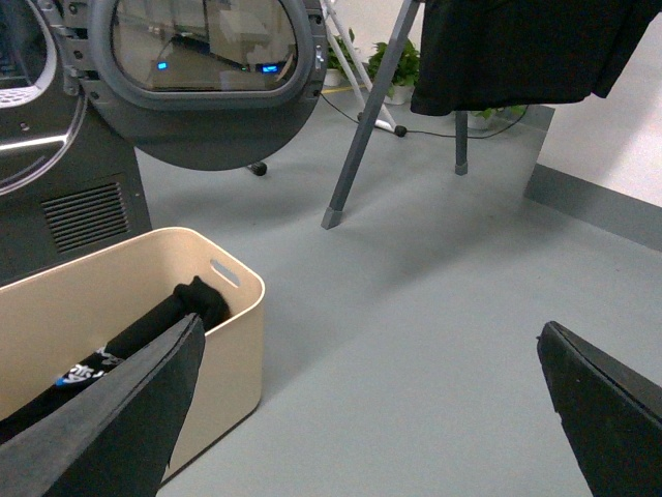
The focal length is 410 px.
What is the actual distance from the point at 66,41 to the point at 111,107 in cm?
11.9

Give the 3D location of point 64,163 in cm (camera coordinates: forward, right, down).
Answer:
(79.9, -51.9, -17.9)

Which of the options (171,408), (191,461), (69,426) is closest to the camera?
(69,426)

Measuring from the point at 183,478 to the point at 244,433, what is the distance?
0.341 feet

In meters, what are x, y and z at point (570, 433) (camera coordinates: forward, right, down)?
(0.089, 0.052, 0.039)

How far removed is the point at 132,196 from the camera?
913 millimetres

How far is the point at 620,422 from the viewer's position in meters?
0.08

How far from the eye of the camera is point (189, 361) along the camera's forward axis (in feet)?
0.30

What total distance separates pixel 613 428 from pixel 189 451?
0.61m

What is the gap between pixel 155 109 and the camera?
0.79 metres

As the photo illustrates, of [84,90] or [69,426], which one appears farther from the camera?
[84,90]

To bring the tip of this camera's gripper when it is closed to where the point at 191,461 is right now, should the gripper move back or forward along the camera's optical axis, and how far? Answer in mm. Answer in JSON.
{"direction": "forward", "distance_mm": 490}

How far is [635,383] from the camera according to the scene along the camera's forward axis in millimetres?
77

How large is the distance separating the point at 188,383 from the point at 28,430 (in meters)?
0.03

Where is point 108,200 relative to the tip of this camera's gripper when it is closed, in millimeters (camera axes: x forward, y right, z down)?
(779, -488, -135)

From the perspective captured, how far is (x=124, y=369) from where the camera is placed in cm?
7.7

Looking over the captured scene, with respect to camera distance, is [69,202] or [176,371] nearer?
[176,371]

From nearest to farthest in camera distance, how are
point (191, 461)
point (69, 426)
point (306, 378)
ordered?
point (69, 426), point (191, 461), point (306, 378)

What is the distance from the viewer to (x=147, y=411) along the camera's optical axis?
0.07 m

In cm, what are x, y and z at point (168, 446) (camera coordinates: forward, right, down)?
(8.5, -3.4, 4.0)

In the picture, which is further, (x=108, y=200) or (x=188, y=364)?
(x=108, y=200)

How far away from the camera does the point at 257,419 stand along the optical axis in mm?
658

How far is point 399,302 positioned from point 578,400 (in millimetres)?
836

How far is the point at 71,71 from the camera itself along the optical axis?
723mm

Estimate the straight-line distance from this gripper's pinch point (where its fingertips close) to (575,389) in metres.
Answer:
0.04

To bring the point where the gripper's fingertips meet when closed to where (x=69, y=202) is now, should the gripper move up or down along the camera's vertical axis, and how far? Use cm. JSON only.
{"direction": "up", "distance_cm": 12.5}
